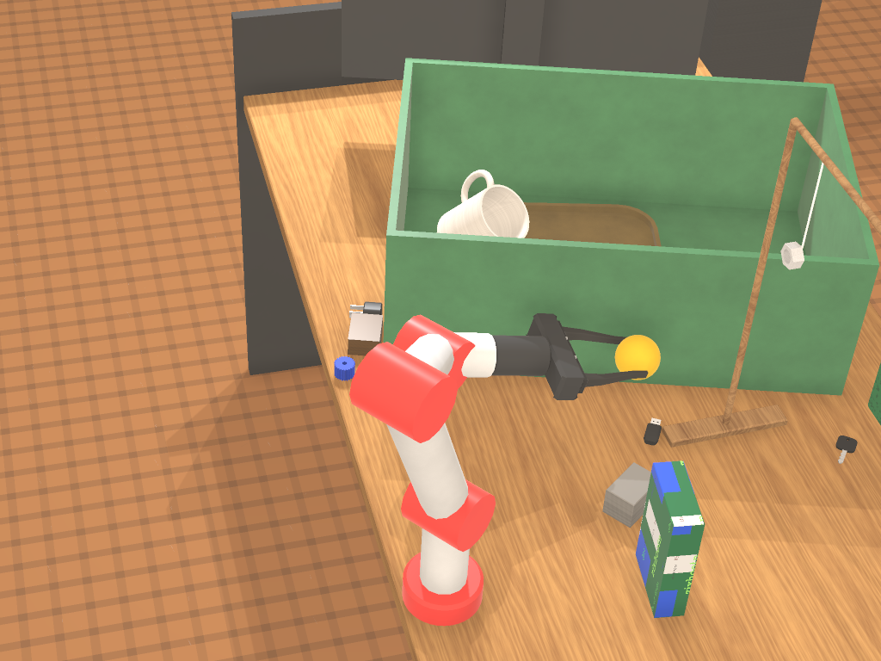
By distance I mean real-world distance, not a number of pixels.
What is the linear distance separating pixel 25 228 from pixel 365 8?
118.5 centimetres

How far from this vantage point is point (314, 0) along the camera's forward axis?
3.97 metres

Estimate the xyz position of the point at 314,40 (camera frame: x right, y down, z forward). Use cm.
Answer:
(-19.7, -45.3, 253.2)

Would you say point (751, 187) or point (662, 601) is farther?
point (751, 187)

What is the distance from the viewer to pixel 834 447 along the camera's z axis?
2.04 m

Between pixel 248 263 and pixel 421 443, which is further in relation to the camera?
pixel 248 263

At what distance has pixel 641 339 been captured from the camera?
6.580 ft

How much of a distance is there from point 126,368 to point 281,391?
29.2 cm

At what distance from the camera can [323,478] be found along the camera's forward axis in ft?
9.14

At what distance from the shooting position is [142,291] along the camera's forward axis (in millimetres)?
3130

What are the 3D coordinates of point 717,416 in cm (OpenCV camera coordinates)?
(35.2, 11.0, 205.3)

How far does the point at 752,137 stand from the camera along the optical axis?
2.31 m

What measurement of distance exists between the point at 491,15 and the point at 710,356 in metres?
0.63

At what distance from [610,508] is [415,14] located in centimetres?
83.9

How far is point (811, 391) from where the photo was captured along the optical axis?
2.11m

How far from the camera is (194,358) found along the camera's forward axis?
117.91 inches

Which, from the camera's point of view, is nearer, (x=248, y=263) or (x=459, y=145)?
(x=459, y=145)
